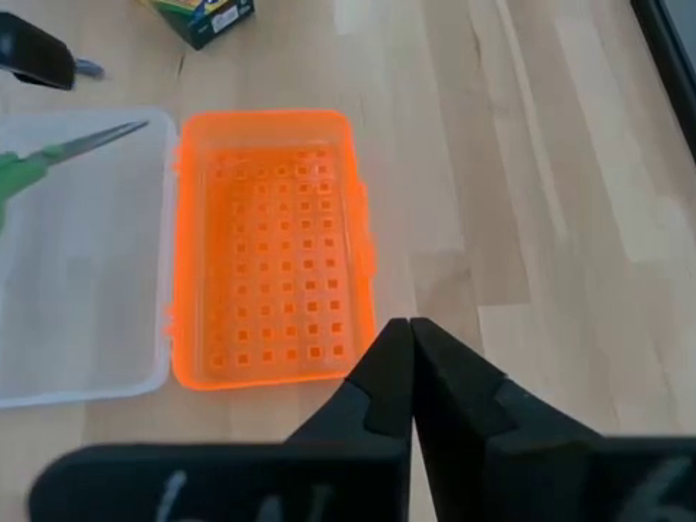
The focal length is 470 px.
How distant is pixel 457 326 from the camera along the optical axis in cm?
36.1

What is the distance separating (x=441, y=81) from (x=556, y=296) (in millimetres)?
228

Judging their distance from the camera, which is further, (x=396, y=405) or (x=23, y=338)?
(x=23, y=338)

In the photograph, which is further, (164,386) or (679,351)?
(679,351)

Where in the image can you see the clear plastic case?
[50,290]

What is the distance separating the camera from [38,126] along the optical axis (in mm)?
399

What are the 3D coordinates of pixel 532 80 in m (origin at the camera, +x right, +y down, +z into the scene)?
(0.184, -0.179, 0.458)

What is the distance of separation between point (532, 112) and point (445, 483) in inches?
17.27

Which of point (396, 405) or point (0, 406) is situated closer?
point (396, 405)

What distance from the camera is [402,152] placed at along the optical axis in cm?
41.6

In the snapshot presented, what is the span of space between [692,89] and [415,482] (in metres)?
0.451

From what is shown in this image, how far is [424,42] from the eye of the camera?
46.5cm

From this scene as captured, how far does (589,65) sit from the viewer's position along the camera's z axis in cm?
47.0

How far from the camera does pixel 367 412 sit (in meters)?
0.064

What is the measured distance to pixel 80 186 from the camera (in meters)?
0.382

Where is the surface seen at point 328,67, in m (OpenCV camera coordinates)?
(-0.018, -0.183, 0.445)

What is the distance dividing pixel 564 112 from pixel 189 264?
0.371 metres

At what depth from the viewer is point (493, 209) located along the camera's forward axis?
1.318ft
